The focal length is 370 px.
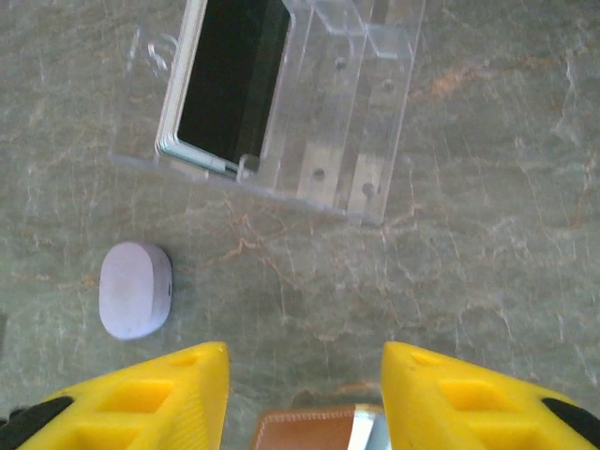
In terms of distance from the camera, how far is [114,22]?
277mm

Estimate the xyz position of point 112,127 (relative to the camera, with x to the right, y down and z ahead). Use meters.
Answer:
(-0.141, -0.069, 0.268)

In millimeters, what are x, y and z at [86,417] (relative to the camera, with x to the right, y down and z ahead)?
(-35, 31, 58)

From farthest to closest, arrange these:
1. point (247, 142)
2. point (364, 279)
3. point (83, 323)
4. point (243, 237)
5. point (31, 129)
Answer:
point (31, 129)
point (83, 323)
point (243, 237)
point (364, 279)
point (247, 142)

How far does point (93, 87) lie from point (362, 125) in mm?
209

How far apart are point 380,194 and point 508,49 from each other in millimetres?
105

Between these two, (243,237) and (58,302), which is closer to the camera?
(243,237)

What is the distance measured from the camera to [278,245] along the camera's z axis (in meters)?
0.225

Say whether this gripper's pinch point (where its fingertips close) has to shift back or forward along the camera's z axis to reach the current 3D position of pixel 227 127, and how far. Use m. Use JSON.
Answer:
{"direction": "forward", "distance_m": 0.066}

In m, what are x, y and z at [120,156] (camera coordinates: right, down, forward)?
(-0.133, -0.048, 0.264)

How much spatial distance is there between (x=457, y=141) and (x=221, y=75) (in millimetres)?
131

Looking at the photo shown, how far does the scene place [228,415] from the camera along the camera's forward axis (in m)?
0.224

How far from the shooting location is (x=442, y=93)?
0.207 m

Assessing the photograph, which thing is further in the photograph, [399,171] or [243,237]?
[243,237]

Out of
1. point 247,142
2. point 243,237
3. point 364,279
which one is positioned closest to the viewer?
point 247,142

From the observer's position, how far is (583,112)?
187 millimetres

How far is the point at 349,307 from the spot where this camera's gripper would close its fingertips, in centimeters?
12.1

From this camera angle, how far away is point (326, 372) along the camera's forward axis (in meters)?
0.211

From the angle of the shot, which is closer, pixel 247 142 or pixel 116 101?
pixel 247 142

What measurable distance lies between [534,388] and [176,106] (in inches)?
5.37

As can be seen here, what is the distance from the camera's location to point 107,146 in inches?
10.56

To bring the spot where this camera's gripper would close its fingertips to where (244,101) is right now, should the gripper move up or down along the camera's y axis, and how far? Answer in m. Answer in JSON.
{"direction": "up", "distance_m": 0.090}

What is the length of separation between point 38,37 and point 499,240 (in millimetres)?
374

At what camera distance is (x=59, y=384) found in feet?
0.854

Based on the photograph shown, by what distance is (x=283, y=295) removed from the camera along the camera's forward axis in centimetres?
22.2

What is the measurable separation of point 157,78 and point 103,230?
11.6 cm

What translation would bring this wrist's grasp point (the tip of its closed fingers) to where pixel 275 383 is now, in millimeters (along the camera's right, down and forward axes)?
(-17, 62, 125)
